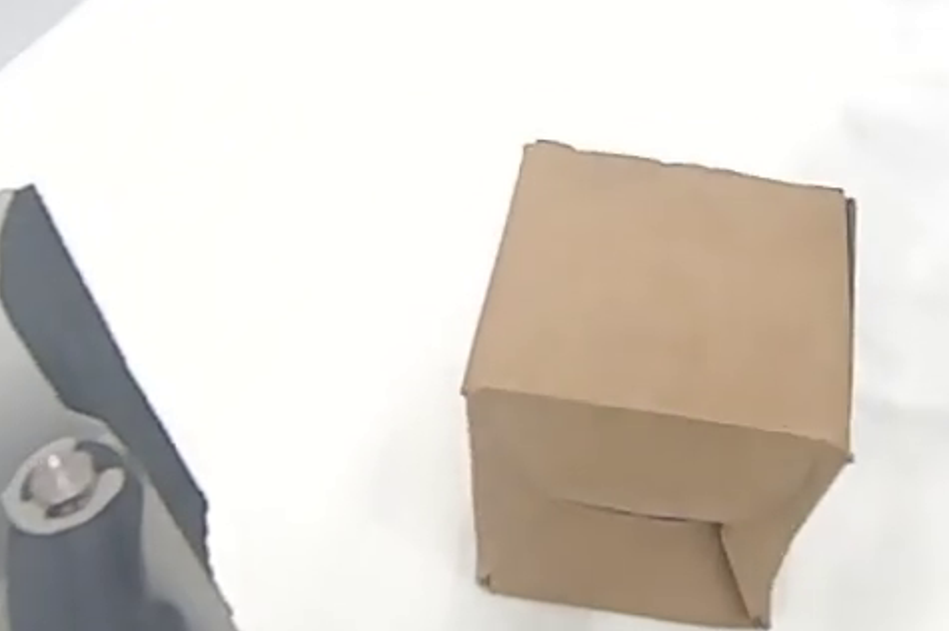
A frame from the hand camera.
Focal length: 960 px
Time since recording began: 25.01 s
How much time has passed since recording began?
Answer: 25.01 s have passed since recording began.
Report the longest visible dimension of the carton at (670,408).
Answer: It's about 11.2 centimetres long.
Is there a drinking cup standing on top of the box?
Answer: No, there is nothing on top of the box.
Planning a pinch grasp on the carton at (670,408): how wide is it?
Answer: It's about 7.6 centimetres across.
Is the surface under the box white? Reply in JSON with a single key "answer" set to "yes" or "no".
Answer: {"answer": "yes"}
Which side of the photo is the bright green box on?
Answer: The right, but it's brown.
